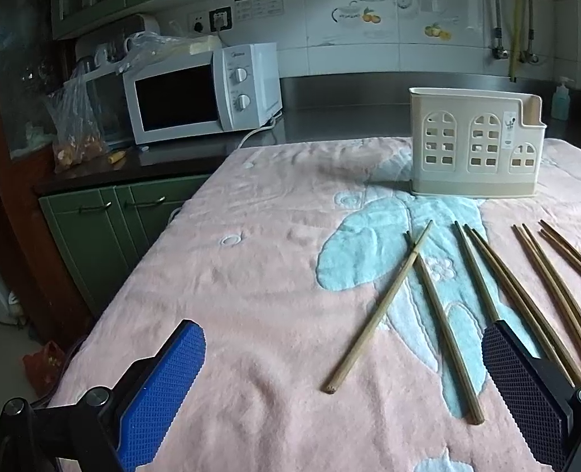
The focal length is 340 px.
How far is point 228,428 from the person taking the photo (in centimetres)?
20.2

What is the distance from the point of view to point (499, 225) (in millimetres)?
357

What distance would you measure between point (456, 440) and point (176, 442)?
182 mm

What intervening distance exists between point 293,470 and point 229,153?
2.377 ft

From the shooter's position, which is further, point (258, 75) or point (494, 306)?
point (258, 75)

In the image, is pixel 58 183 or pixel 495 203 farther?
pixel 58 183

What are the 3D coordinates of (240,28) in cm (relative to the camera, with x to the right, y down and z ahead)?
(-21.1, -74.9, 109.0)

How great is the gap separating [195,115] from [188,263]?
68.5 cm

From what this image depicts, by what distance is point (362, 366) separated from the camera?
0.767 feet

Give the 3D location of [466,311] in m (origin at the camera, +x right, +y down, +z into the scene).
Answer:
(0.148, 0.066, 0.260)

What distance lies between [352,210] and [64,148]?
40.50 inches

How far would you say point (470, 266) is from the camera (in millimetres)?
305

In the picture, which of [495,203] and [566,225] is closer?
[566,225]

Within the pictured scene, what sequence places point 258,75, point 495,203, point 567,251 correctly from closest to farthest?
point 567,251, point 495,203, point 258,75

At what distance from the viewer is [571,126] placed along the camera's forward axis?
0.800 meters

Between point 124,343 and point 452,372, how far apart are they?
10.86 inches

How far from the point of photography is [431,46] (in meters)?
1.022

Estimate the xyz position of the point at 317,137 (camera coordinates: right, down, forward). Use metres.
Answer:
(0.061, -0.233, 0.793)

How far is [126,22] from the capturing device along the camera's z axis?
0.957m

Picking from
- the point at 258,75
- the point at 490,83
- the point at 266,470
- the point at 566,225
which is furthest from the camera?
the point at 490,83

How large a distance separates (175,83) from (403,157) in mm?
688

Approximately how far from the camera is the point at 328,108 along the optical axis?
3.750ft

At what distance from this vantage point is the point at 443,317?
25.1 cm
